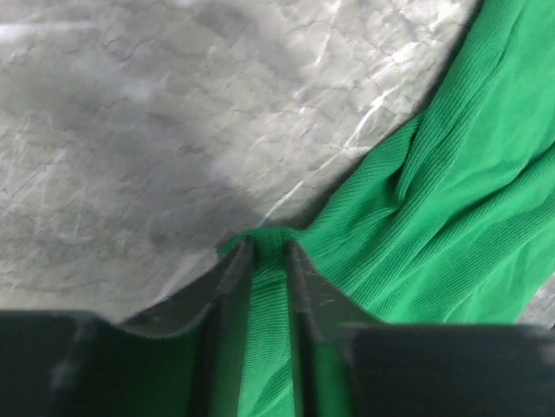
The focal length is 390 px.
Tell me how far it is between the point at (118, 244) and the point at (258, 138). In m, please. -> roughly 0.06 m
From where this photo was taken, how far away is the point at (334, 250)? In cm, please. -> 17 cm or so.
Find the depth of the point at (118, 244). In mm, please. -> About 128 mm.
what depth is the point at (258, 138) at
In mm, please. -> The camera is 135 mm from the point at (258, 138).
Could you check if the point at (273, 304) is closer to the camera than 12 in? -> Yes
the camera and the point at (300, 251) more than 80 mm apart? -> Yes
